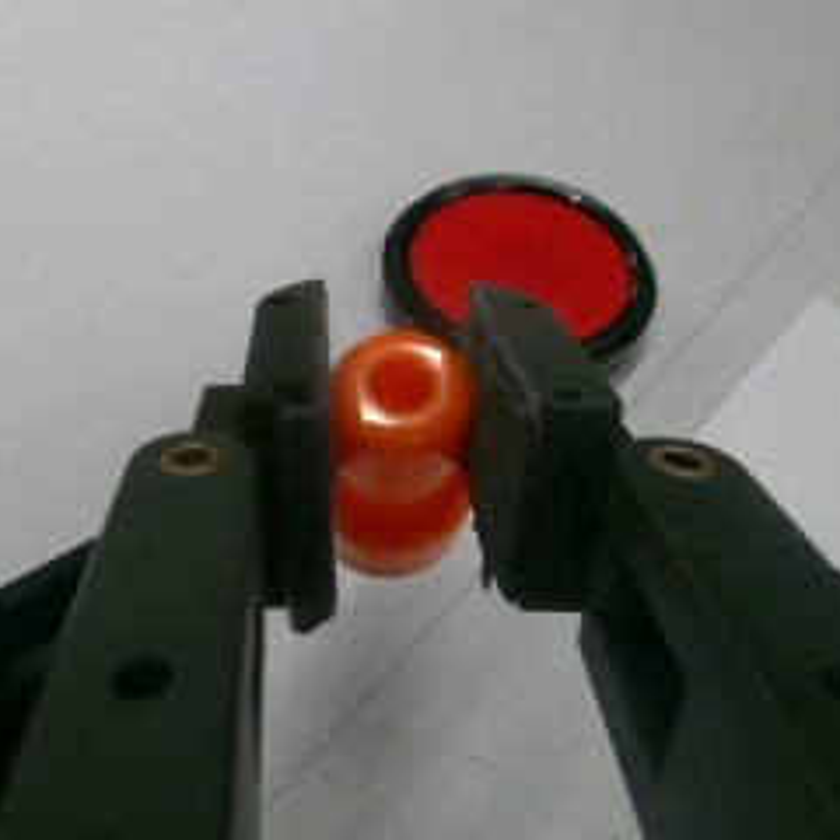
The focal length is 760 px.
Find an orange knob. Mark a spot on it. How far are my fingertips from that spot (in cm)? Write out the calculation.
Where the fingertips would meet: pixel (376, 387), depth ~ 10.8 cm
Orange knob: pixel (400, 379), depth ~ 10.5 cm
Ahead = object depth - fingertip depth = 10.5 - 10.8 = -0.3 cm
Right of the fingertips ~ 0.3 cm
Down from the fingertips ~ -0.1 cm
Total distance = sqrt(ahead**2 + right**2 + down**2) = sqrt((-0.3)**2 + 0.3**2 + (-0.1)**2) = 0.4 cm
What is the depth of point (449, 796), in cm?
13.2
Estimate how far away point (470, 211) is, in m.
0.201
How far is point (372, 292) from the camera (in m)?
0.201
